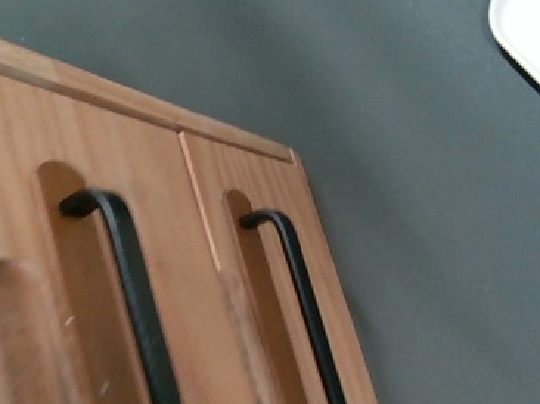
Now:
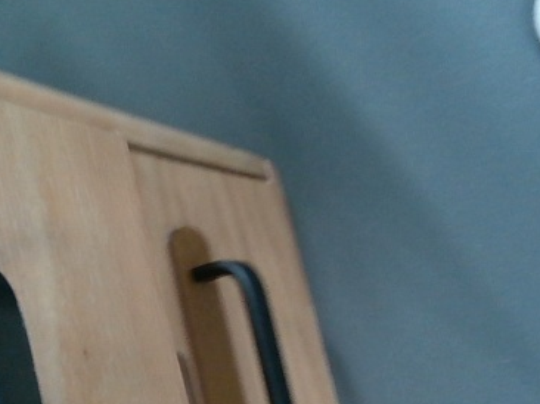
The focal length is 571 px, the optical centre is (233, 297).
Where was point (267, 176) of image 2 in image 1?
[292, 160]
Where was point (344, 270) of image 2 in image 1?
[356, 230]
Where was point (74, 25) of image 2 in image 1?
[131, 56]
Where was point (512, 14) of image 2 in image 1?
[472, 22]
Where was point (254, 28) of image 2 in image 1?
[276, 48]
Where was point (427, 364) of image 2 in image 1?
[425, 298]
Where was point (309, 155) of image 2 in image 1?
[324, 142]
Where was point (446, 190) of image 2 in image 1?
[431, 160]
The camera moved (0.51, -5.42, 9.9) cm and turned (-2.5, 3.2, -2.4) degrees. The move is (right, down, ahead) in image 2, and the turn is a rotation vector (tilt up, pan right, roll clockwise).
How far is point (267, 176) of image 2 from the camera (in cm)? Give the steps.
Match in image 1: (292, 160)
Lens distortion: small
With the camera's turn undone = (292, 160) rotated by (2.5, -3.2, 2.4) degrees = (267, 136)
Parallax in y = 136 - 176 = -40 px
Pixels from centre = 136 - 297 = -161 px
Depth = (focal length * move down - pixels from centre * move ahead) / parallax = (571 * (-5.42) - (-161) * 9.9) / (-40) = (-3094.82 - (-1593.9)) / (-40) = -1500.92 / (-40) = 37.5 cm
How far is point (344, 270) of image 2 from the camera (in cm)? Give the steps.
Match in image 1: (356, 230)
Lens distortion: small
With the camera's turn undone = (356, 230) rotated by (2.5, -3.2, 2.4) degrees = (327, 210)
Parallax in y = 210 - 270 = -60 px
Pixels from centre = 210 - 297 = -87 px
Depth = (focal length * move down - pixels from centre * move ahead) / parallax = (571 * (-5.42) - (-87) * 9.9) / (-60) = (-3094.82 - (-861.3)) / (-60) = -2233.52 / (-60) = 37.2 cm
